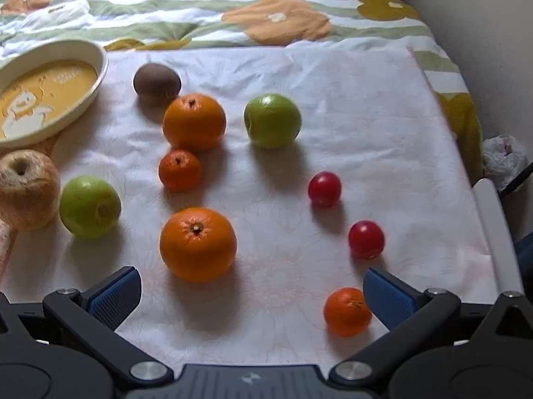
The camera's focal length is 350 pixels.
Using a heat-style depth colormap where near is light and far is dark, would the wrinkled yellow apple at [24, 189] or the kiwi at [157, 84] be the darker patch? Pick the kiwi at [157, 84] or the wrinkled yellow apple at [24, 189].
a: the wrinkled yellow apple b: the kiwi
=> b
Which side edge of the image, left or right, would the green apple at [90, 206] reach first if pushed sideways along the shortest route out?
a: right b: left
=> b
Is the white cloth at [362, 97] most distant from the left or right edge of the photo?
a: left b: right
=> a
